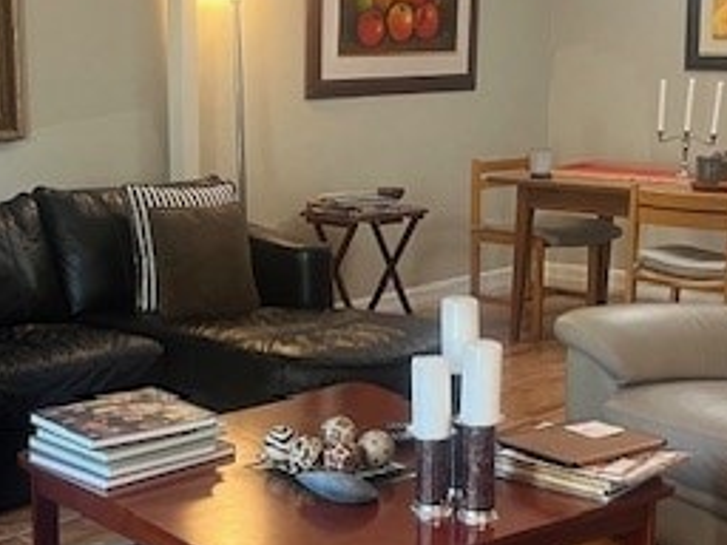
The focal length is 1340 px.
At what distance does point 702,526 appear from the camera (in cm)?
325

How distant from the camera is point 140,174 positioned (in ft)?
16.8

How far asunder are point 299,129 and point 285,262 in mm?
1273

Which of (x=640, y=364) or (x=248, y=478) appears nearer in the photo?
(x=248, y=478)

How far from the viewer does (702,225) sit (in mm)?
5319

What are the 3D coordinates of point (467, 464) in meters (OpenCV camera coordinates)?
(0.19, 0.35, 2.47)

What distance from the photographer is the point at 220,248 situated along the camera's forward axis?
4.50m

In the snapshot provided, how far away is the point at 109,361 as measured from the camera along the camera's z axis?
153 inches

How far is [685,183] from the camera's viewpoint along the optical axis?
5.51 m

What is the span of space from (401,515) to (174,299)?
6.66 ft

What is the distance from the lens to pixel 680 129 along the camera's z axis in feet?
21.9

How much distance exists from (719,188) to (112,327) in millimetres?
2475

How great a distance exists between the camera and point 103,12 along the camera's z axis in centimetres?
492

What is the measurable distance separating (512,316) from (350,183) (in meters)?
0.93

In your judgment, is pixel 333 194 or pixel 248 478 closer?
pixel 248 478

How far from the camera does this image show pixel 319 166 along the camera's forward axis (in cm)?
592

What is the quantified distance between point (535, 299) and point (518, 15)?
5.51 feet

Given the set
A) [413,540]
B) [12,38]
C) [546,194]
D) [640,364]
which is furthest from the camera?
[546,194]

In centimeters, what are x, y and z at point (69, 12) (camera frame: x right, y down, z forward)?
(-107, -94, 480)

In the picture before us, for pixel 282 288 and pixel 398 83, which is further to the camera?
pixel 398 83

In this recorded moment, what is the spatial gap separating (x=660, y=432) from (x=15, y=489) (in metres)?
1.76

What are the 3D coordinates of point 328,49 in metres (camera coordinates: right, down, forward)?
(-0.16, -0.97, 5.85)

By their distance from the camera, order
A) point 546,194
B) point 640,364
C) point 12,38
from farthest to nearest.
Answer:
point 546,194 > point 12,38 > point 640,364
